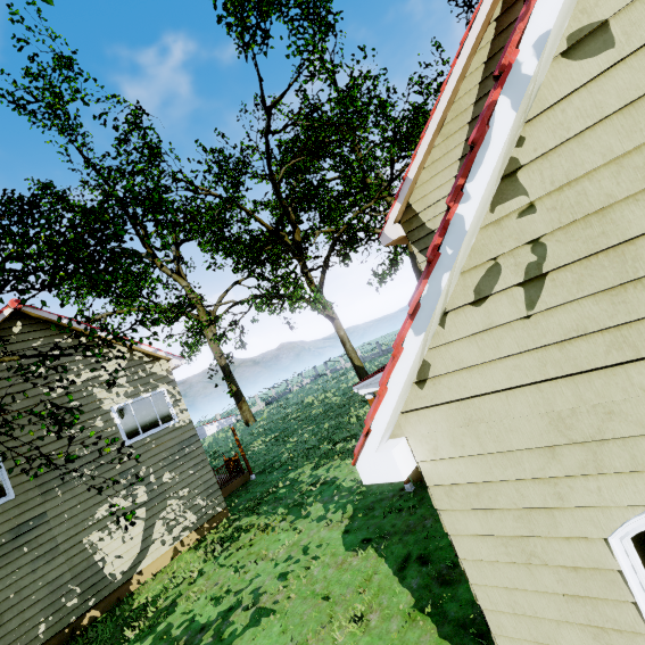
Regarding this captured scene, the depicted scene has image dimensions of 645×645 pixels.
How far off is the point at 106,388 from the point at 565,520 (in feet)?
43.6

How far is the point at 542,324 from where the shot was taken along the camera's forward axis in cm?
272

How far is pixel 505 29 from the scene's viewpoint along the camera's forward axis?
21.4ft

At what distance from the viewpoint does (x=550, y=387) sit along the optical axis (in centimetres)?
277

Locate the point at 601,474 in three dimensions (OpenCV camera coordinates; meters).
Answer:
(2.04, 1.12, 2.68)

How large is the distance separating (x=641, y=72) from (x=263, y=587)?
1023 cm

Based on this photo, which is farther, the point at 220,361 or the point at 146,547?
the point at 220,361

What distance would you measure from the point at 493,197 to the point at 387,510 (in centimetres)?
877

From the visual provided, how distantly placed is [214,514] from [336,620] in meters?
8.53

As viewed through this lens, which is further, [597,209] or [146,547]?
[146,547]

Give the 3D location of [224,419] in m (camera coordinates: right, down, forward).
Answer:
(-4.70, 4.64, 17.30)

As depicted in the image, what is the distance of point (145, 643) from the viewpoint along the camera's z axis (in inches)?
317

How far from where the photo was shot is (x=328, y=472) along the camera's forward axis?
13937mm

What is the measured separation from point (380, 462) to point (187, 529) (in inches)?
475

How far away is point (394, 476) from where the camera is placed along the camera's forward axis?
3.42 m

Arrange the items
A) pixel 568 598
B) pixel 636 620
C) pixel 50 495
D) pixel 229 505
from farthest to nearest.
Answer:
pixel 229 505 > pixel 50 495 > pixel 568 598 > pixel 636 620

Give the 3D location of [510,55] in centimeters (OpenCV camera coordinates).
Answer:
(114, -163, 226)

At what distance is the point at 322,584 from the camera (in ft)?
24.7

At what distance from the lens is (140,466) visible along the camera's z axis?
12.2m

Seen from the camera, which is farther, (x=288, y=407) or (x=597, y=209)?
(x=288, y=407)

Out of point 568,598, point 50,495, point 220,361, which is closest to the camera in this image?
point 568,598

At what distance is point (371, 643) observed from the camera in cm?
562

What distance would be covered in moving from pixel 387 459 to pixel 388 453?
7 cm
